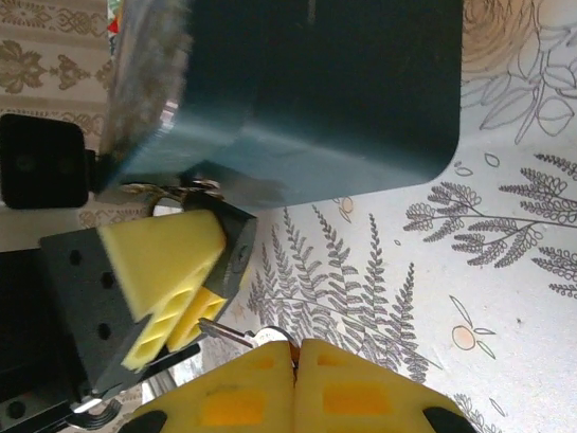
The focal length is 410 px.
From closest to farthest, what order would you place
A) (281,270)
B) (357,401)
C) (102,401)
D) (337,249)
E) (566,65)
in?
1. (357,401)
2. (566,65)
3. (102,401)
4. (337,249)
5. (281,270)

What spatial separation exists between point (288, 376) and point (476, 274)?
0.268ft

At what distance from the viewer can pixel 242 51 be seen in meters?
0.073

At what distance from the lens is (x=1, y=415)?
0.465 ft

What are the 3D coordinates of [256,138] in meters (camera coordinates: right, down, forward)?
(-0.006, -0.016, 0.082)

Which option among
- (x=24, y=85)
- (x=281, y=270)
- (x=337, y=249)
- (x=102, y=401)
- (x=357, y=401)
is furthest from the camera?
(x=24, y=85)

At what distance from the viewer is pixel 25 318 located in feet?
0.502

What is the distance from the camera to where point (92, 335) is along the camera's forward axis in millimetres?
142

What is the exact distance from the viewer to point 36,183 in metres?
0.181

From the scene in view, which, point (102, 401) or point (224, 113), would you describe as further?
point (102, 401)

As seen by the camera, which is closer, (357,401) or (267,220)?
(357,401)

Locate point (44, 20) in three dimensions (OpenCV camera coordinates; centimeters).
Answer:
(-33.1, -26.6, 54.9)

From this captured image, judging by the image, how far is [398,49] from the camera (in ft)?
0.304

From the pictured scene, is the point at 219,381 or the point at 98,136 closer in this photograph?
the point at 219,381

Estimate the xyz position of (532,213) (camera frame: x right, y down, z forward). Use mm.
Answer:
(67, -1, 113)

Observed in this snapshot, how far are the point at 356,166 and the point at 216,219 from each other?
64mm

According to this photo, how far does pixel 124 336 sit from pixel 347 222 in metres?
0.101

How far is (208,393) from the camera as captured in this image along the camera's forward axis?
71 mm

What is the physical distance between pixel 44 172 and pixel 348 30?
0.159m

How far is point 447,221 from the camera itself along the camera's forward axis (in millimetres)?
138

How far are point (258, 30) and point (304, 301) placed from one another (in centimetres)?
16.8

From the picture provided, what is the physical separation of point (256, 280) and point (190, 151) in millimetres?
190

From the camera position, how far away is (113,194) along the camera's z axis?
0.169 m
